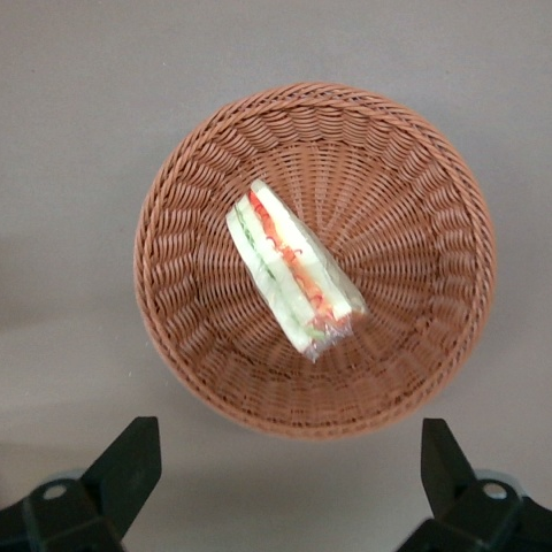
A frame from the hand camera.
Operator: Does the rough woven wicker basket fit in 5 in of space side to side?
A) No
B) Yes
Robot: A
